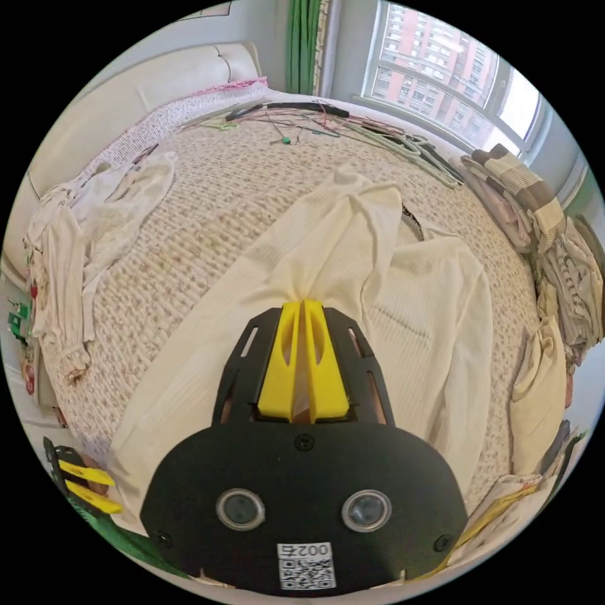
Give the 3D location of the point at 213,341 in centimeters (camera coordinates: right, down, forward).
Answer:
(-9.5, 3.5, 16.8)

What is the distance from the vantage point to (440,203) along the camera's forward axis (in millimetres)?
276

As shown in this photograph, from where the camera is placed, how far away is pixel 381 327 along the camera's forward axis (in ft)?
0.593

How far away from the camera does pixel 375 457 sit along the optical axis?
0.039 m

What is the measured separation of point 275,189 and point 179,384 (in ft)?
1.015

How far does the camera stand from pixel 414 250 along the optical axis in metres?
0.216

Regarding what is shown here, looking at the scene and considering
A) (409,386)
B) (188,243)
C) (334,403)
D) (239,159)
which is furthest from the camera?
(239,159)

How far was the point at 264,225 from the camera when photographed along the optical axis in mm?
223

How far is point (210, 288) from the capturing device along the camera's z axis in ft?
0.621

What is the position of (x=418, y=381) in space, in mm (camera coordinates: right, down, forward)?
(125, 80, 160)

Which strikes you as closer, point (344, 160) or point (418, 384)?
point (418, 384)

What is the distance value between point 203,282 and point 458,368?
0.333 m

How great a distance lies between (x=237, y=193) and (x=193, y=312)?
213mm

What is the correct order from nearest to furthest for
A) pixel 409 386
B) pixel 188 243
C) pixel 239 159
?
pixel 409 386 → pixel 188 243 → pixel 239 159

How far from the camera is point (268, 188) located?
10.13 inches

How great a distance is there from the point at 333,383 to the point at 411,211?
32.9cm

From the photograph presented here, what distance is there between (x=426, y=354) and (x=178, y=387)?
0.276 m

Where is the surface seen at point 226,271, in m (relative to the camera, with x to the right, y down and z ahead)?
(-0.093, -0.043, 0.198)

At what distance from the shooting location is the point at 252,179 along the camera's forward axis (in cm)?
26.9

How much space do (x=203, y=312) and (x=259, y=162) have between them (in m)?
0.330

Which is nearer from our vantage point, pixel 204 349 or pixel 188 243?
pixel 204 349

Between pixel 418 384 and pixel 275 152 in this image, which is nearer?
pixel 418 384

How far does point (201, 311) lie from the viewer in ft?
0.588
